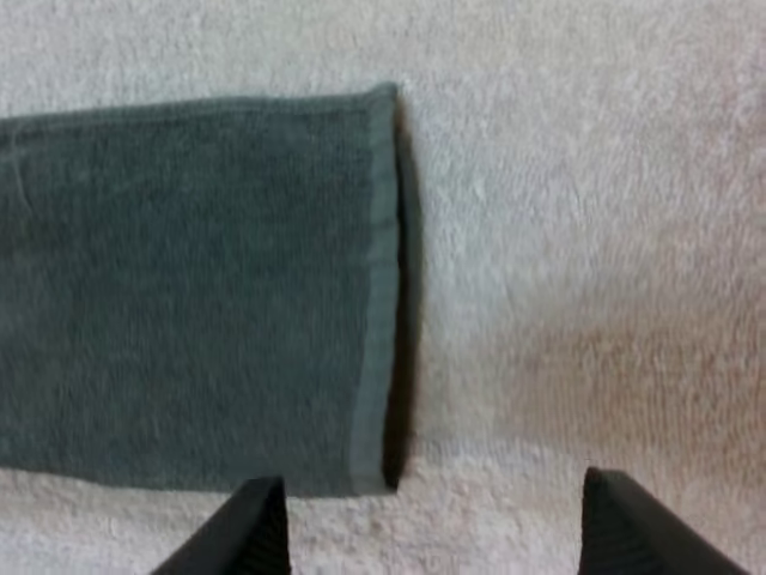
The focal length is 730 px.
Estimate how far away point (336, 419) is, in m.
0.28
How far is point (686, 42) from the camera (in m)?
0.26
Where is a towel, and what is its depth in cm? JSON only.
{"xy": [200, 266], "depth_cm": 29.0}
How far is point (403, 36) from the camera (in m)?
0.28
